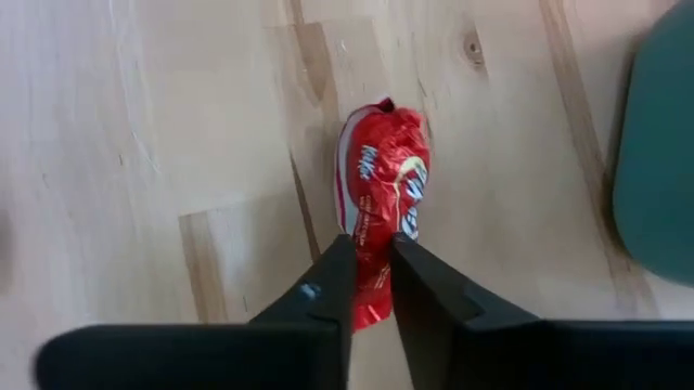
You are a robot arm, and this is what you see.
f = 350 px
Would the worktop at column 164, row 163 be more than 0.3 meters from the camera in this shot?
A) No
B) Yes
A
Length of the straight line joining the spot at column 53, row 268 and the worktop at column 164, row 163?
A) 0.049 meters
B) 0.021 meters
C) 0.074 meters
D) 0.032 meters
A
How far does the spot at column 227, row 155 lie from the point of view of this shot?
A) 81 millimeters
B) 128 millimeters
B
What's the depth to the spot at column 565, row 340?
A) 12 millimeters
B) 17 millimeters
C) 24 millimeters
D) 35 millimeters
D
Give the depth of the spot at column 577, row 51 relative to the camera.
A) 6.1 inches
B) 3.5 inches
A
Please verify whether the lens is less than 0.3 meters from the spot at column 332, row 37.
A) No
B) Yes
B
